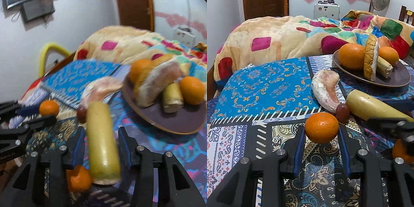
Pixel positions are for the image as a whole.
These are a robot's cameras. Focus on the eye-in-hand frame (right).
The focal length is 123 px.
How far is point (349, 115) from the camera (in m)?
0.164
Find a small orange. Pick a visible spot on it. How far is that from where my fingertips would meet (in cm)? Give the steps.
Where the fingertips would meet: pixel (322, 129), depth: about 13.1 cm
Small orange: pixel (321, 128), depth: about 10.6 cm
Forward = object depth - fingertip depth = 10.6 - 13.1 = -2.5 cm
Right of the fingertips: about -0.1 cm
Down from the fingertips: about -0.8 cm
Distance = sqrt(forward^2 + right^2 + down^2) = sqrt((-2.5)^2 + (-0.1)^2 + (-0.8)^2) = 2.6 cm
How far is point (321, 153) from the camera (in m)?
0.136
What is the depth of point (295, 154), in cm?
7.6
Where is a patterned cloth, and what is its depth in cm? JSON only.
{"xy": [262, 89], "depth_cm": 21.5}
